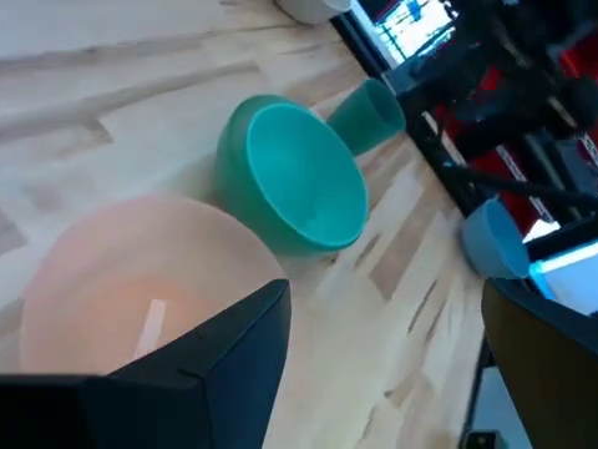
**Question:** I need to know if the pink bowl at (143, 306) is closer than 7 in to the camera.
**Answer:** nope

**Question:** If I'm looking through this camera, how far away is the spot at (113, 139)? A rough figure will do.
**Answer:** The spot at (113, 139) sits about 36 cm away.

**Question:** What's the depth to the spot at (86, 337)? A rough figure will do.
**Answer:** Close to 28 cm.

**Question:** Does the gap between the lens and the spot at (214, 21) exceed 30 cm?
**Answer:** yep

